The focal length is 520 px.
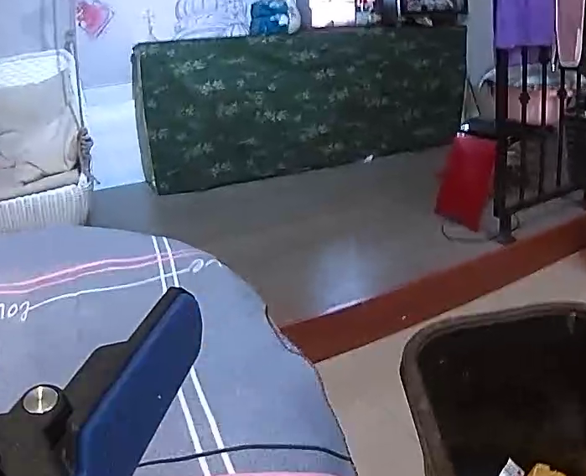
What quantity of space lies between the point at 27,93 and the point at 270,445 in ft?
6.533

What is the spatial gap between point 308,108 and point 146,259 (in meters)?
2.206

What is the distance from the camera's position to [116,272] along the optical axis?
561mm

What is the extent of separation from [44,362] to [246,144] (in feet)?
7.419

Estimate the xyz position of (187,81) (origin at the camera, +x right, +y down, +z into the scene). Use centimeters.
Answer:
(-53.8, -73.6, 242.1)

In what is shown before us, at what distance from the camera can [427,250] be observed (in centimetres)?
172.2

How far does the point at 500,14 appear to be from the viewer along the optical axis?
1.359 meters

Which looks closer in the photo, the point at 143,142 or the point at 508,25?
the point at 508,25

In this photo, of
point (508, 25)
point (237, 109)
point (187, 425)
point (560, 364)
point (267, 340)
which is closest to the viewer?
point (187, 425)

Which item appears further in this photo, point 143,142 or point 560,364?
point 143,142

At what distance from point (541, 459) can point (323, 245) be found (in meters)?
1.351

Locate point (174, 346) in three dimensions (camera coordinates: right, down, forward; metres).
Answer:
(-0.028, 0.025, 0.116)

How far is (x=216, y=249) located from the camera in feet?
6.285

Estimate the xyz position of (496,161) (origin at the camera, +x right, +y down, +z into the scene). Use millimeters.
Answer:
(665, -245, 1590)

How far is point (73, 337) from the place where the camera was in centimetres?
45.1

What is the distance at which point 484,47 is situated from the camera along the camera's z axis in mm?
2819

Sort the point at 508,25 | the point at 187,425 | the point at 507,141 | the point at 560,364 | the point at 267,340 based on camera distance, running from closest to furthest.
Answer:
the point at 187,425, the point at 267,340, the point at 560,364, the point at 508,25, the point at 507,141

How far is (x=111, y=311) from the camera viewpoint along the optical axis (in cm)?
49.1

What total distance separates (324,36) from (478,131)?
115.2 cm

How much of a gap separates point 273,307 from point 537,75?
1.159m

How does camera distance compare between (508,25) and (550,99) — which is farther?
(550,99)

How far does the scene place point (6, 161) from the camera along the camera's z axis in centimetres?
176.7

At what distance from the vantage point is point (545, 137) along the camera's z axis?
167.9 cm
